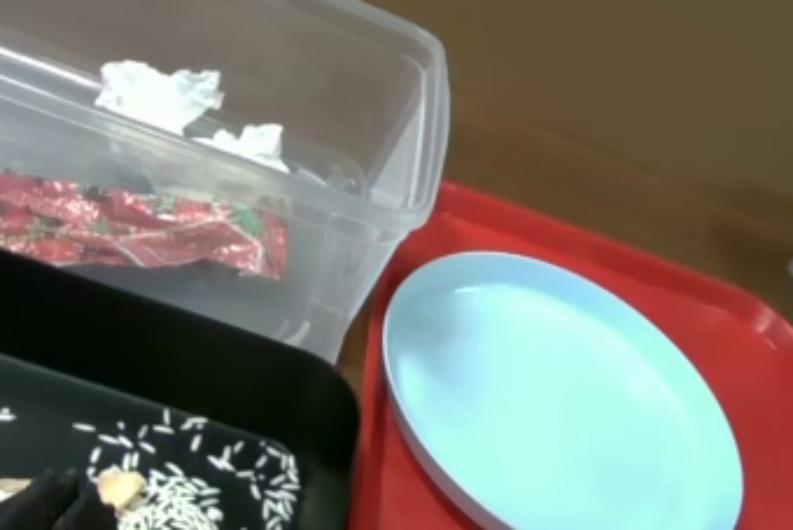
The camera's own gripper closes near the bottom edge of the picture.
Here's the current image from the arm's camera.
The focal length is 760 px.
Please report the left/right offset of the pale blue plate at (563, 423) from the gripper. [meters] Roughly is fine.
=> right 0.04 meters
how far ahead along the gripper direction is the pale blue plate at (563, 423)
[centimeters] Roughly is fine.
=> about 22 centimeters
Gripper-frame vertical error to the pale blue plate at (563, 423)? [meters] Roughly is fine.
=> down 0.16 meters
